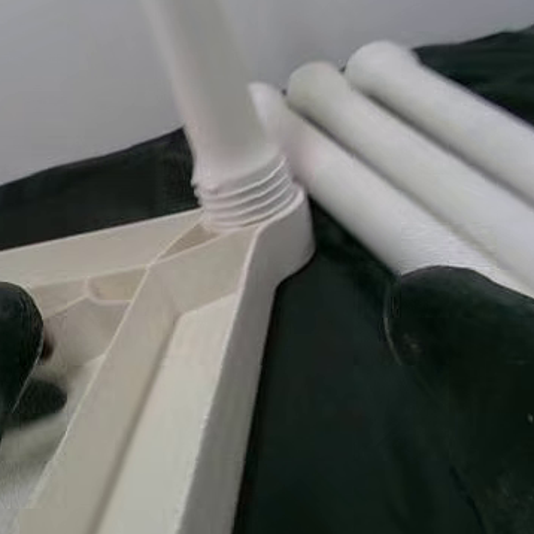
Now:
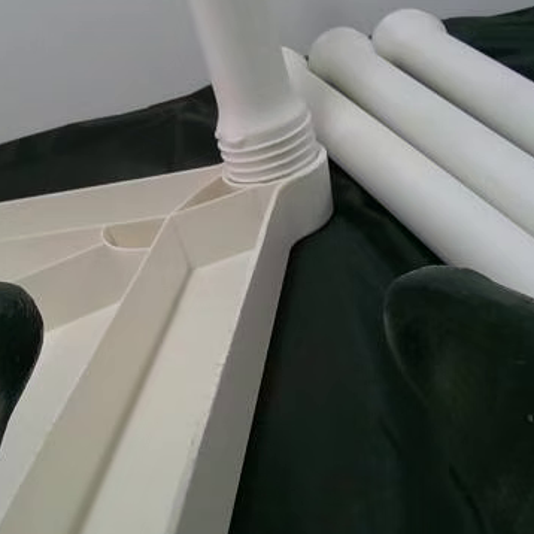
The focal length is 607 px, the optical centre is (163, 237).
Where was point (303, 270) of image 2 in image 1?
[288, 313]
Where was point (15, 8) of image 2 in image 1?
out of view
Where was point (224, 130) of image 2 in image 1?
[200, 177]
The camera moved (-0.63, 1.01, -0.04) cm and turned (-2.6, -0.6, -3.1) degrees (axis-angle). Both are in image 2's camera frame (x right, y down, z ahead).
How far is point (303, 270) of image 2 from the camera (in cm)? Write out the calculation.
Match in image 1: (288, 313)
Lens distortion: small
With the camera's turn undone = (288, 313) rotated by (2.6, 0.6, 3.1) degrees = (290, 292)
Shift in y = 292 - 270 = 22 px
Pixels from centre = 292 - 237 = 55 px
Depth = (focal length * move down - pixels from centre * move ahead) / shift = (607 * 1.01 - 55 * (-0.04)) / 22 = (613.07 - (-2.2)) / 22 = 615.27 / 22 = 28.0 cm
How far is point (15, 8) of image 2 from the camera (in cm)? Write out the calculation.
Match in image 1: out of view, so can't triangulate
Depth ~ 57.9 cm
